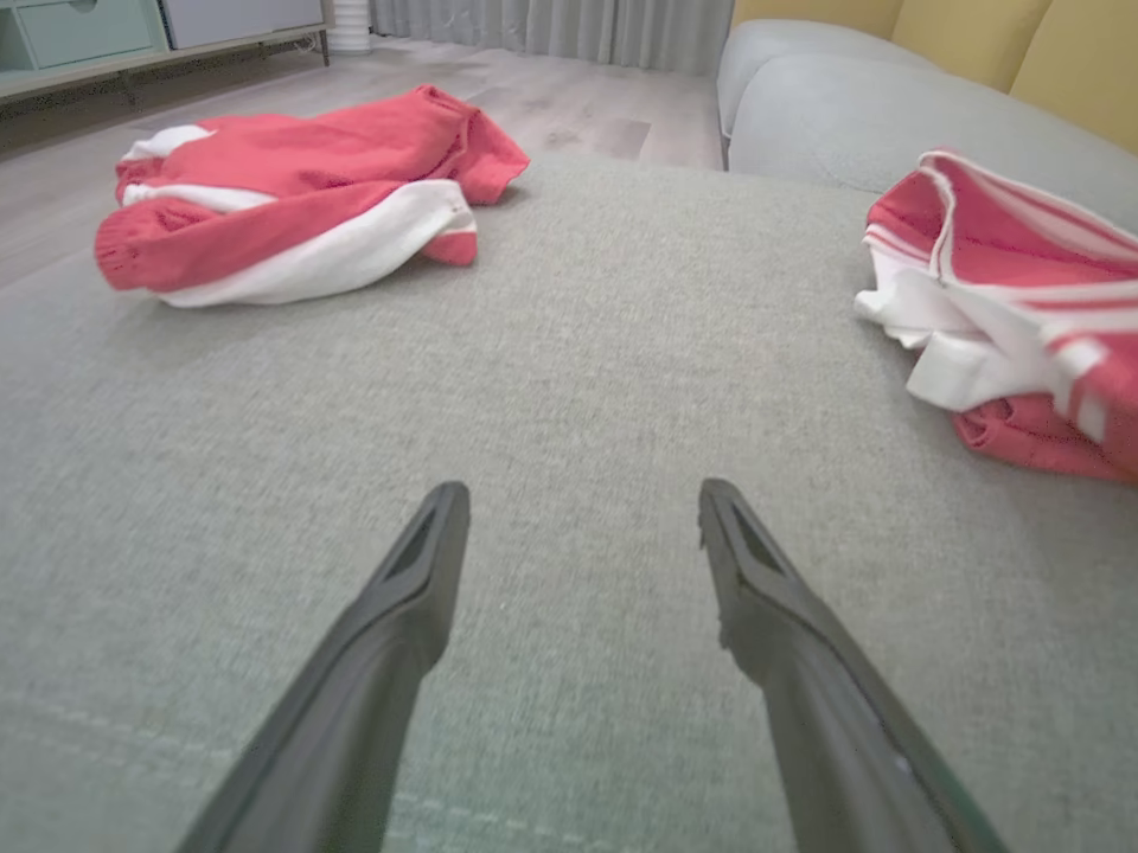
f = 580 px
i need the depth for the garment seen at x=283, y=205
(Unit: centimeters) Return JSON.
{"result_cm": 22}
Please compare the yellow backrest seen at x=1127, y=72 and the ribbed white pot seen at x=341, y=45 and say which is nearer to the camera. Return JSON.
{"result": "yellow backrest"}
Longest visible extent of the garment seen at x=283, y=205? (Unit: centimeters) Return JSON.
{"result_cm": 20}
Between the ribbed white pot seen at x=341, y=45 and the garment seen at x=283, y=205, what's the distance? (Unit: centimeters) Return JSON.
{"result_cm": 326}
